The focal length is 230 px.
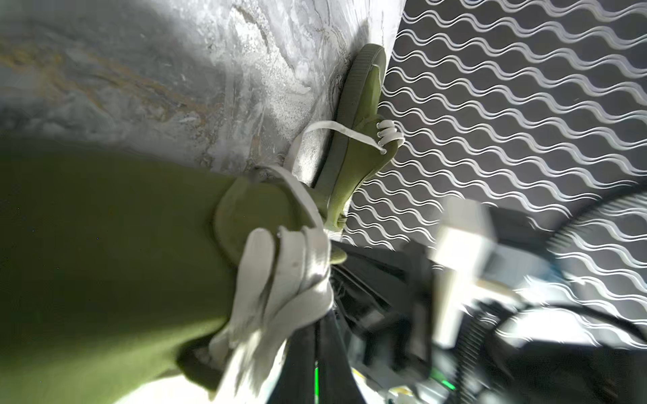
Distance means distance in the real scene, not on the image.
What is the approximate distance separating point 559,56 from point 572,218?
1.092 feet

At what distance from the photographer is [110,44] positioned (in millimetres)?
85

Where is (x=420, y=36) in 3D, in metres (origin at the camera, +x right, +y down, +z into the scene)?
(0.252, -0.360, 0.562)

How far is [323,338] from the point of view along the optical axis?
2.95 inches

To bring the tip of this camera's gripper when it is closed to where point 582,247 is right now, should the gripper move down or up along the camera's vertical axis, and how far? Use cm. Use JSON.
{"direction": "down", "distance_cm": 7.1}

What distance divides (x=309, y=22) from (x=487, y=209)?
194 mm

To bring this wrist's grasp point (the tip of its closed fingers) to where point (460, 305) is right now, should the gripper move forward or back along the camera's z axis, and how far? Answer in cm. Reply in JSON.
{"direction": "forward", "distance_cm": 5.7}

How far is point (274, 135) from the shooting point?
0.202 m

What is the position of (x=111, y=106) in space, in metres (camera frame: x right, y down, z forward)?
(-0.083, -0.032, 0.091)

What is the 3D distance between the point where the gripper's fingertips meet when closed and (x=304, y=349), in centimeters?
2.6

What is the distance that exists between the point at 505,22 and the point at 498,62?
7.6 cm

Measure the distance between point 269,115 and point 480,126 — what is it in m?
0.575

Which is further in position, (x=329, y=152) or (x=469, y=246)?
(x=329, y=152)

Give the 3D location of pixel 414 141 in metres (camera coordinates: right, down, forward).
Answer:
(0.260, -0.127, 0.616)

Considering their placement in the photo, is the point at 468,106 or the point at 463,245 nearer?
the point at 463,245

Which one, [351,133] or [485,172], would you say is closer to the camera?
[351,133]

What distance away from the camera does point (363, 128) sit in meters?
0.303

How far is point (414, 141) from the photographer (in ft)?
2.023

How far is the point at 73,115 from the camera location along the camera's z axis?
82mm

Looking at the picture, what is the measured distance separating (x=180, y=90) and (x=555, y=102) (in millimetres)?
708

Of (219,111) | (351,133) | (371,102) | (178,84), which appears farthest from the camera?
(371,102)

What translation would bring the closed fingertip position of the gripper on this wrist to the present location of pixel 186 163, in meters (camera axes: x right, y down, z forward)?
(-0.076, -0.066, 0.035)

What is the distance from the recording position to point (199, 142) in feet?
0.439

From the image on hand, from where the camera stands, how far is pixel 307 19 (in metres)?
0.191

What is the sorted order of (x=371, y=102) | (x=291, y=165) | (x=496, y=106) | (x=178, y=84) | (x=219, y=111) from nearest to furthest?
(x=178, y=84) → (x=219, y=111) → (x=291, y=165) → (x=371, y=102) → (x=496, y=106)

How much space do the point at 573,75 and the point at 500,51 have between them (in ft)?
0.473

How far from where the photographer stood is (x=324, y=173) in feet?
1.056
